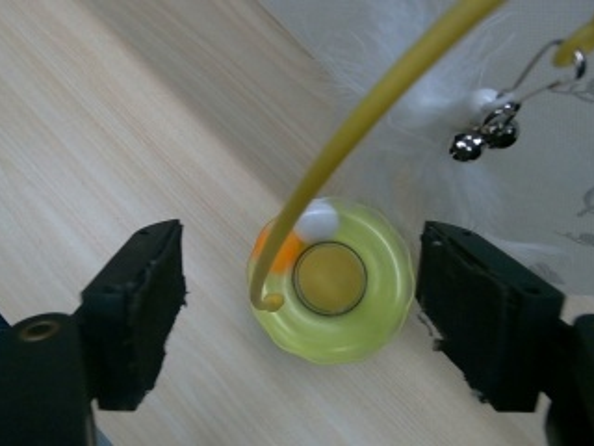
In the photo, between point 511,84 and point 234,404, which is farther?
point 234,404

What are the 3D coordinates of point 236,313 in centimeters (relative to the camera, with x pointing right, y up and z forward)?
(-3.9, -5.7, 25.5)

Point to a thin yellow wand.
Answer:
[357, 131]

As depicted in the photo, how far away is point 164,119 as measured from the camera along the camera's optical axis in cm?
26.7

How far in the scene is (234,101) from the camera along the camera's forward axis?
0.883 ft

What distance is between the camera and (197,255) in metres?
0.258

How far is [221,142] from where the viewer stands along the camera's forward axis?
0.266 m

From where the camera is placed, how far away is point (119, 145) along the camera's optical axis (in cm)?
26.4

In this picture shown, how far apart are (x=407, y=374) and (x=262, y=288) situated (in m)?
0.115

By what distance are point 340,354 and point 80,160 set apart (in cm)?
20.8

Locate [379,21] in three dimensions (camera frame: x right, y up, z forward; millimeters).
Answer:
(52, 129, 262)

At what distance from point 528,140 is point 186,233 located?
19.2cm

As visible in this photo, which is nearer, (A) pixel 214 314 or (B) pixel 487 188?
(B) pixel 487 188

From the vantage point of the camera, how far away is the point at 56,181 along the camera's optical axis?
0.853 feet

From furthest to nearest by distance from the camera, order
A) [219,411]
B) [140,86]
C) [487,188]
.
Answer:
[140,86], [219,411], [487,188]

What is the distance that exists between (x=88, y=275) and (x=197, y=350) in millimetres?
87

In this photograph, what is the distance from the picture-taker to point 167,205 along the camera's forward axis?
26.1cm

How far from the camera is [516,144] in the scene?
170 millimetres
